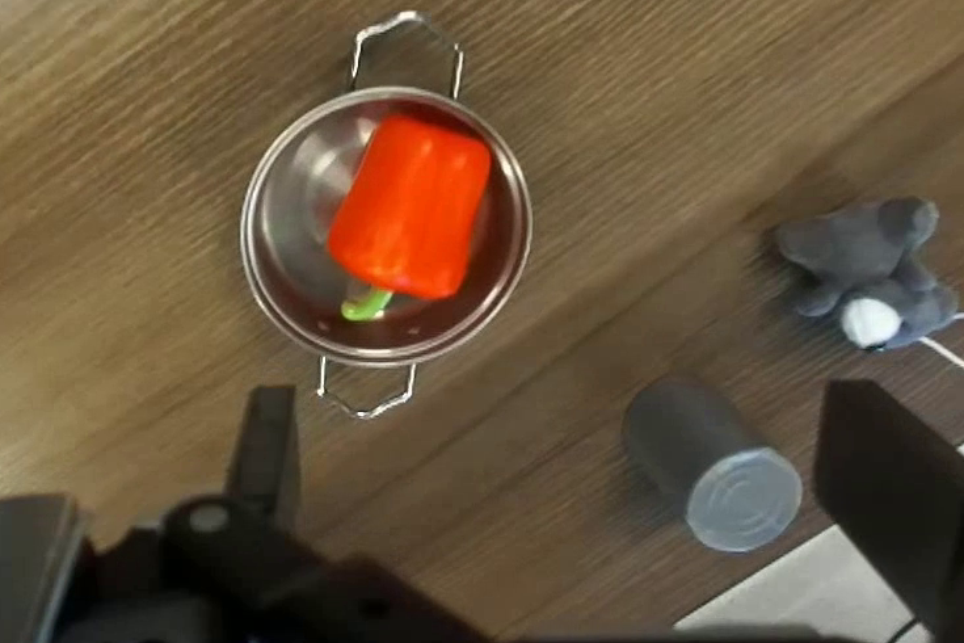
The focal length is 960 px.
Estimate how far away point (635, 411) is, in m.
0.392
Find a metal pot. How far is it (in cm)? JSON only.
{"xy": [298, 225], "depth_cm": 34.4}
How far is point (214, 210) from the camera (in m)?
0.342
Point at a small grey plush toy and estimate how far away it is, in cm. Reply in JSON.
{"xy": [862, 263], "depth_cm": 36.0}
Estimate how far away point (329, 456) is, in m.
0.388
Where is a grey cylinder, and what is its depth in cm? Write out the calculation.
Position in the image: (711, 465)
Endpoints: (635, 395), (780, 536)
Span in the image = sqrt((780 - 635)^2 + (536 - 395)^2) = 202 px
Real span ≈ 7.6 cm
Distance from the camera = focal length * real span / span in the image = 960 * 7.6 / 202 = 36.1 cm
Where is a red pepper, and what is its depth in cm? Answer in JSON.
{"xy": [411, 210], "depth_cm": 31.7}
